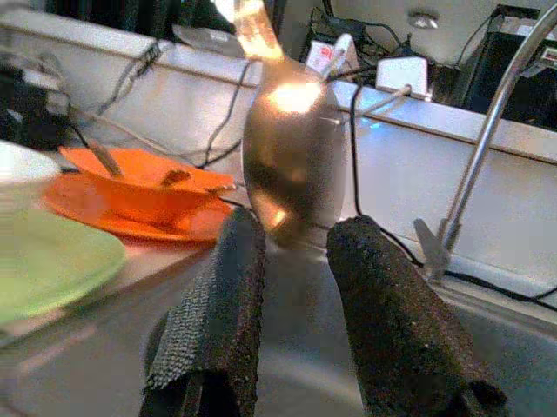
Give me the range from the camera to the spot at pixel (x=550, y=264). 0.500 metres
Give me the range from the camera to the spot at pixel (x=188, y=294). 0.068 metres
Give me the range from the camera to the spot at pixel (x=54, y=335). 0.196 metres
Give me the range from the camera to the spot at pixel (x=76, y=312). 0.220 metres
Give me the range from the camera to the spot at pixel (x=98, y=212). 0.391 metres
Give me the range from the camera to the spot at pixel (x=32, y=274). 0.237 metres
